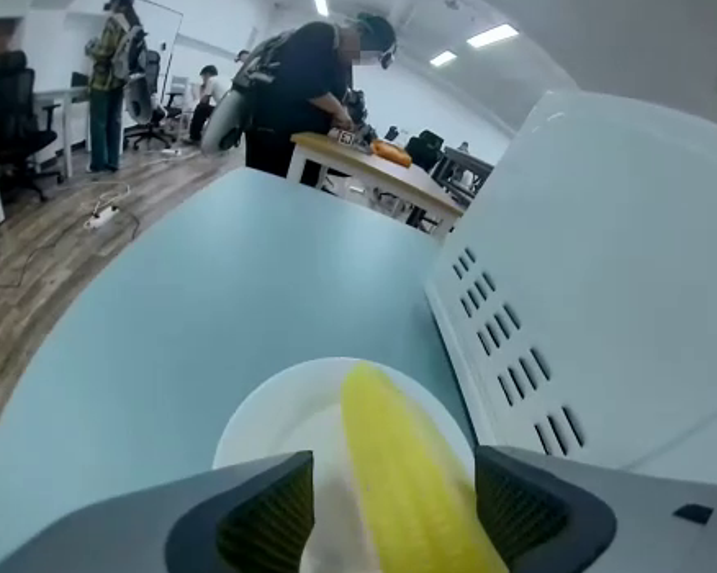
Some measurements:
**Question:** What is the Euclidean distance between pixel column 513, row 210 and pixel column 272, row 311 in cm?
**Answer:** 20.0 cm.

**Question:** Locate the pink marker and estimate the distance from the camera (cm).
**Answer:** Can't see any pink marker.

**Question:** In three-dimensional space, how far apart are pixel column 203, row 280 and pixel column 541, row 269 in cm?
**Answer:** 24.2 cm.

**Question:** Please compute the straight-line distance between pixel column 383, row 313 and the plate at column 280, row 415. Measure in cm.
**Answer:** 14.2 cm.

